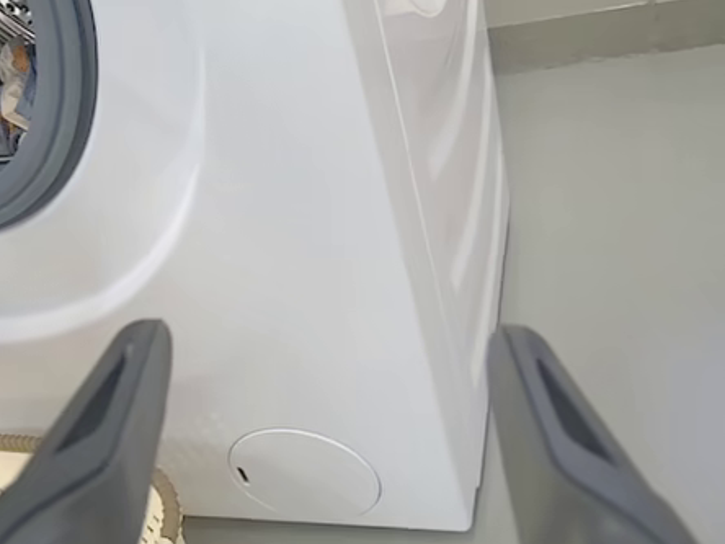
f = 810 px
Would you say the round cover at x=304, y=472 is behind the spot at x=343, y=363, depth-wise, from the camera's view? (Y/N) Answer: Y
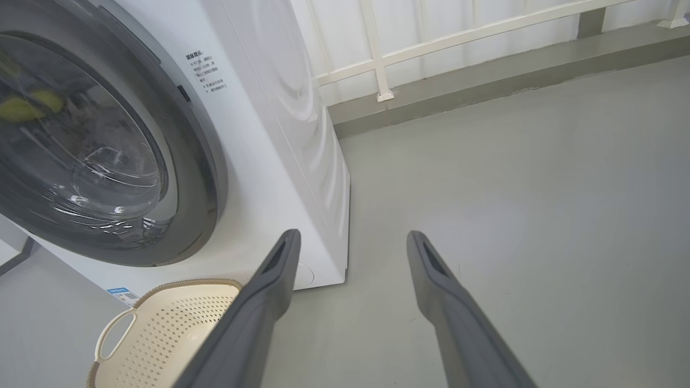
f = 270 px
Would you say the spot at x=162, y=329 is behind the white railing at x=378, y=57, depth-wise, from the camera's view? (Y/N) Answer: N
